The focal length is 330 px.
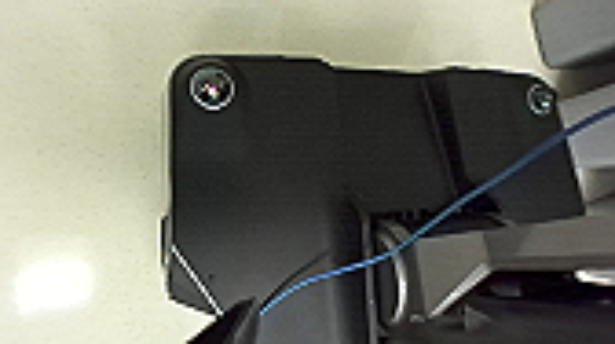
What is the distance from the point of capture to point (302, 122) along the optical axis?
0.45 meters

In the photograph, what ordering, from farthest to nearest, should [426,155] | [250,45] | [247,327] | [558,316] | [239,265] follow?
[250,45]
[426,155]
[239,265]
[558,316]
[247,327]

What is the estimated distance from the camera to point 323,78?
1.551ft

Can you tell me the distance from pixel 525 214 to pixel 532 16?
0.78 meters

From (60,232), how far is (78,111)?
23.5cm

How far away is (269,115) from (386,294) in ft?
0.87

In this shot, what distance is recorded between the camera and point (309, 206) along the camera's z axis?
426 mm

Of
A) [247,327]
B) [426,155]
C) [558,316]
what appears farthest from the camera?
[426,155]

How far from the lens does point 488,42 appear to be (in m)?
0.94

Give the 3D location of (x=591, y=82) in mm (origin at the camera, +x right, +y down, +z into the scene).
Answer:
(879, -279, 1028)

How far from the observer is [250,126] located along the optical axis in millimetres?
438

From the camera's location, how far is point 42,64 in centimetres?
64.7

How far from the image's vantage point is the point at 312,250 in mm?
412

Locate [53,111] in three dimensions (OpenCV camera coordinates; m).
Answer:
(-0.492, -0.117, 0.643)

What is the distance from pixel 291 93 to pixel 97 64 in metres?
0.47

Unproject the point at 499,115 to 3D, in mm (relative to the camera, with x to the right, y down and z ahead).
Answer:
(316, -94, 545)

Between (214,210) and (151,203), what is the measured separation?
32.2cm

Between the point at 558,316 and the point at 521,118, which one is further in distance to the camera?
the point at 521,118

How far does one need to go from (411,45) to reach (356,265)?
0.69m

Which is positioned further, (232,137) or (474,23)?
(474,23)

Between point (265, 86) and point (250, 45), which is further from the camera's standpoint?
point (250, 45)

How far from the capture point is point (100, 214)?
0.64 meters

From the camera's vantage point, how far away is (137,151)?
668mm
